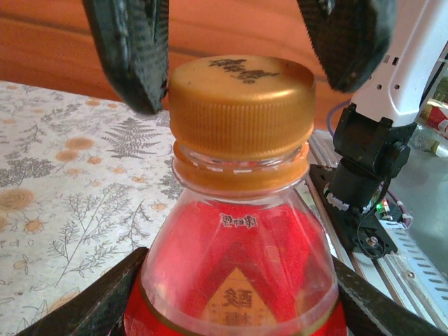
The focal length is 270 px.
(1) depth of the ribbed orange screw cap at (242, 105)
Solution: about 4.4 cm
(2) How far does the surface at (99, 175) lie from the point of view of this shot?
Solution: about 37.4 cm
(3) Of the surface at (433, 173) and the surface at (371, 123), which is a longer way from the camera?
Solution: the surface at (433, 173)
